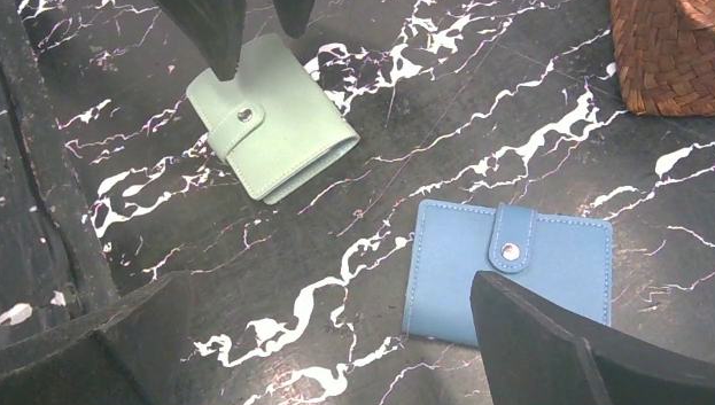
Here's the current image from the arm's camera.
Question: Where along the depth axis is the point at (175, 135), counting from the camera? Answer in cm. Roughly is fine.
Answer: Around 35 cm.

Question: Please determine how far apart the point at (196, 54) and the point at (689, 113) are. Answer in cm. Roughly is fine.
Answer: About 33 cm apart.

Question: Tell me the depth offset from the point at (689, 113) to the point at (196, 54). Answer in cm. Roughly is fine.
Answer: It's 7 cm farther away.

